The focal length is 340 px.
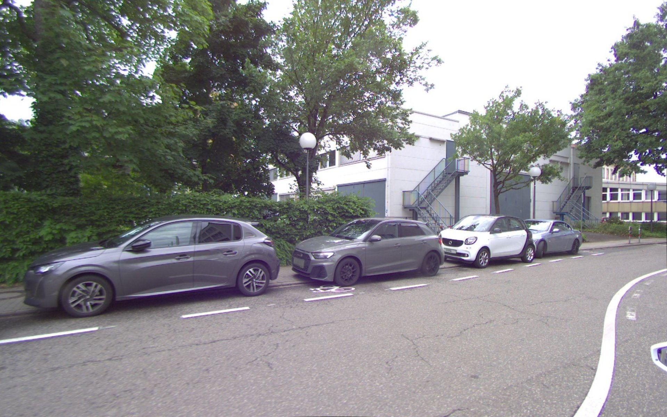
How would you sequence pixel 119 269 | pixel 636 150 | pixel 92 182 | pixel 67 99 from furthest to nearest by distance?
pixel 636 150, pixel 92 182, pixel 67 99, pixel 119 269

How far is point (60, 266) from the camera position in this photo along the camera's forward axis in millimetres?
4934

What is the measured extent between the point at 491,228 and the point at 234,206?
7.61 m

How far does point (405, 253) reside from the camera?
27.0ft

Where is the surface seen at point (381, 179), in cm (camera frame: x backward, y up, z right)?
(-2212, 193, 295)

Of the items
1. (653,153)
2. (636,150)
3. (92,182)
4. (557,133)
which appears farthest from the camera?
(636,150)

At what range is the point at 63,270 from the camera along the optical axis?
492 centimetres

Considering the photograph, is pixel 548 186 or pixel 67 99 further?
pixel 548 186

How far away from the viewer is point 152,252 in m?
5.52

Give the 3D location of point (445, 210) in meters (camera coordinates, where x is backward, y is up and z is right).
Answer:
(-24.13, 0.05, 7.72)

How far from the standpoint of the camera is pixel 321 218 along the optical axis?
10565 millimetres

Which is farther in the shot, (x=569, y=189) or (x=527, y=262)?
(x=569, y=189)

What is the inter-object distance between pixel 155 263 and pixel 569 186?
3778 centimetres

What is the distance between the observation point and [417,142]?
74.6ft

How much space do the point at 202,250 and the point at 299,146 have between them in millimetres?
7365

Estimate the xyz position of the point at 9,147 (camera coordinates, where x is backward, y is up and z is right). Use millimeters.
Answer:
(-9151, 1629, -8748)

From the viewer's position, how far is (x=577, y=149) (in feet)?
96.7

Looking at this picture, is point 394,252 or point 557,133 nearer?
point 394,252

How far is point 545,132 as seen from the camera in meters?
19.1

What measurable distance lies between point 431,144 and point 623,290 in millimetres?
17698

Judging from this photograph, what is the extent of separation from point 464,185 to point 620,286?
62.0ft

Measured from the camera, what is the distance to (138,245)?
5419 mm

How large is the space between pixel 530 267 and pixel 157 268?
31.3 feet
